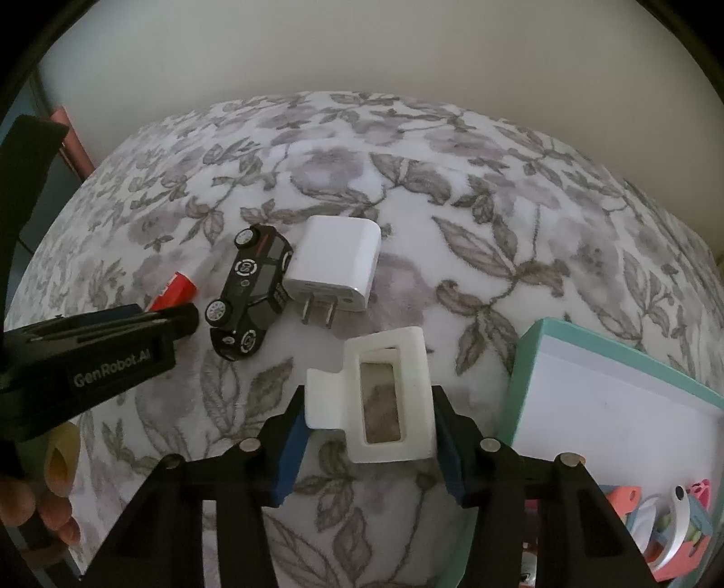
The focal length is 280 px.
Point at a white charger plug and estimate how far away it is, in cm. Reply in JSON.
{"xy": [335, 263], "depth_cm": 12.7}
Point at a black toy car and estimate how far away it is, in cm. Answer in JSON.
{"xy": [254, 290], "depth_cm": 12.0}
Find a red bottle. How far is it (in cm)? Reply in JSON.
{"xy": [174, 292], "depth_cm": 13.7}
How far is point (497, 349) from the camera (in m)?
0.130
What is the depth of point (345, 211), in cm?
17.4
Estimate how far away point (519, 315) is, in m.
0.137
